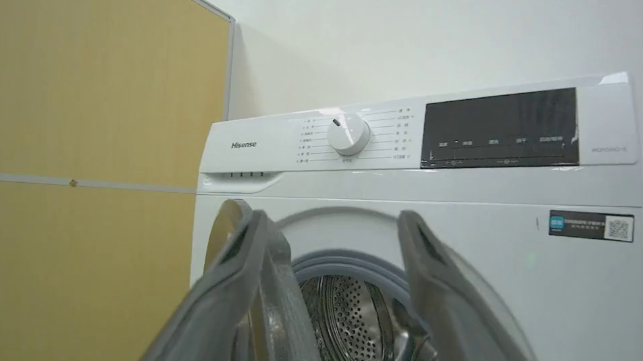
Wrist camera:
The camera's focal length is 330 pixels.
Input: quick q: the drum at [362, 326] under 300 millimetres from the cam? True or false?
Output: False.
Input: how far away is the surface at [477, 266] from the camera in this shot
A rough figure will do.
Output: About 343 millimetres.
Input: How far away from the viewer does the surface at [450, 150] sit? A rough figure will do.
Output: About 380 millimetres.
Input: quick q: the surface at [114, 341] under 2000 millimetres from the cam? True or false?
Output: True.
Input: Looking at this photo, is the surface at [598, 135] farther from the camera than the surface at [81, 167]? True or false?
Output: False.
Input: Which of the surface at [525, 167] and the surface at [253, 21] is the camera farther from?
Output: The surface at [253, 21].
